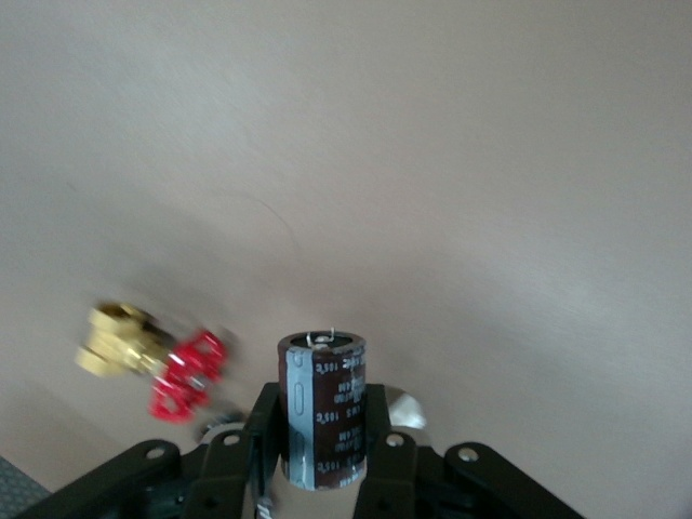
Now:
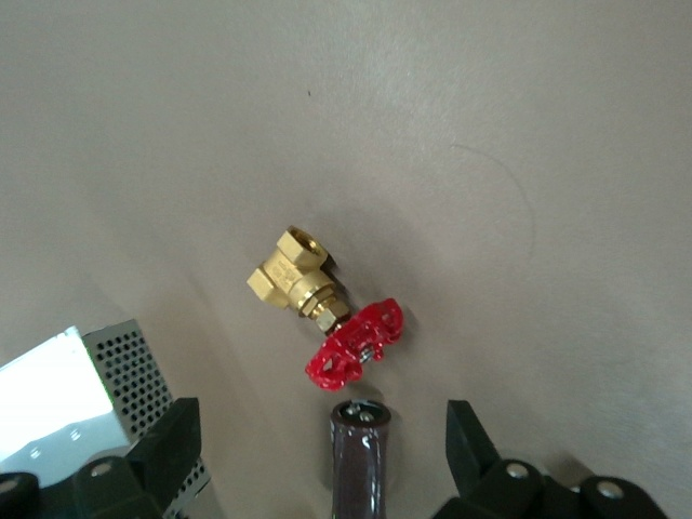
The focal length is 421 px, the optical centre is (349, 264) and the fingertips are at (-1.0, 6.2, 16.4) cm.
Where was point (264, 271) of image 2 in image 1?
[89, 350]
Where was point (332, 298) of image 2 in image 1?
[159, 349]
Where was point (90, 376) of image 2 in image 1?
out of view
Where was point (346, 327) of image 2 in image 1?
[171, 370]
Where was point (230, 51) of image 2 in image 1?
out of view
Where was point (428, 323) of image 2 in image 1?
[246, 334]
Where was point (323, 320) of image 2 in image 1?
[156, 370]
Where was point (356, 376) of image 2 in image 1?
[203, 401]
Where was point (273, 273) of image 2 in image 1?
[97, 348]
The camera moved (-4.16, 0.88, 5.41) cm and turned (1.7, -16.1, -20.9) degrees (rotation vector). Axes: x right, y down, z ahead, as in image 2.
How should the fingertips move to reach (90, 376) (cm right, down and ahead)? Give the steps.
Same point in image 1: out of view, so can't triangulate
Depth by eye ≈ 21.6 cm
Right of the camera ≈ -13.5 cm
Down from the camera ≈ 5.9 cm
From the fingertips = (right, down, depth) - fingertips = (-13.5, 5.9, 21.6) - (-1.0, 6.2, 16.4) = (-12.5, -0.3, 5.2) cm
Would the fingertips close on that exact spot? no
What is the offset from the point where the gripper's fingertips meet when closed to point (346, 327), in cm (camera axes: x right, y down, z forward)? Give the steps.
Same point in image 1: (171, 370)
Lens distortion: small
Without the rotation = (171, 370) rotated by (-1.7, 16.1, 20.9) degrees = (270, 329)
Disparity in x = 270 - 346 = -76 px
Pixels from centre = 270 - 349 = -79 px
Depth = (focal length · move right - pixels from centre · move ahead) / disparity = (421 · (-4.16) - (-79) · 5.41) / (-76) = (-1751.36 - (-427.39)) / (-76) = -1323.97 / (-76) = 17.4 cm
Right of the camera = (x - centre x) · depth / focal length = (346 - 349) · 17.4 / 421 = -0.1 cm
Down from the camera = (y - centre y) · depth / focal length = (327 - 264) · 17.4 / 421 = 2.6 cm
From the fingertips = (right, down, depth) - fingertips = (-0.1, 2.6, 17.4) - (-1.0, 6.2, 16.4) = (0.9, -3.6, 1.0) cm
Would the fingertips close on that exact spot? no
